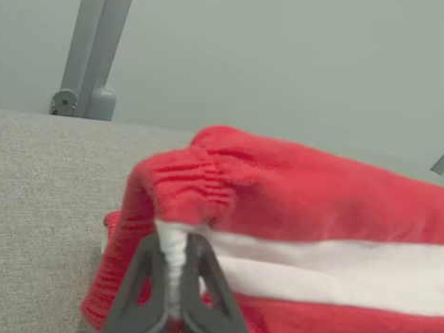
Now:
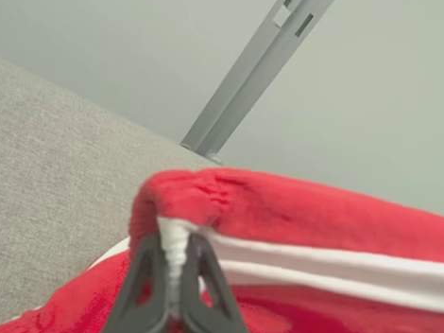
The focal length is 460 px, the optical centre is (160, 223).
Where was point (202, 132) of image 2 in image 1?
[80, 69]
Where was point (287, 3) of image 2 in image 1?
out of view
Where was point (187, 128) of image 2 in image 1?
[62, 69]
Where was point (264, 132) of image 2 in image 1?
[146, 48]
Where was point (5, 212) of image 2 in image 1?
out of view
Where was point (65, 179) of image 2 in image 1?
out of view
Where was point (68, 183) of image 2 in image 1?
out of view
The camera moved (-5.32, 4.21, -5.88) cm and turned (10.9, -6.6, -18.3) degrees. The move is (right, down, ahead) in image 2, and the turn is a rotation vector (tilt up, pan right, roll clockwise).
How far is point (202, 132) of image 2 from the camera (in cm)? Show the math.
In image 1: (80, 69)
Lens distortion: small
With the camera's turn undone = (80, 69) rotated by (-10.9, 6.6, 18.3) degrees = (171, 153)
Shift in x = 171 - 202 = -31 px
Pixels from centre = 171 - 160 = 11 px
Depth = (focal length * move right - pixels from centre * move ahead) / shift = (460 * (-5.32) - 11 * (-5.88)) / (-31) = (-2447.2 - (-64.68)) / (-31) = -2382.52 / (-31) = 76.9 cm
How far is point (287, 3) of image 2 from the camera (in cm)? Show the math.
In image 1: out of view, so can't triangulate
Depth ~ 64.4 cm
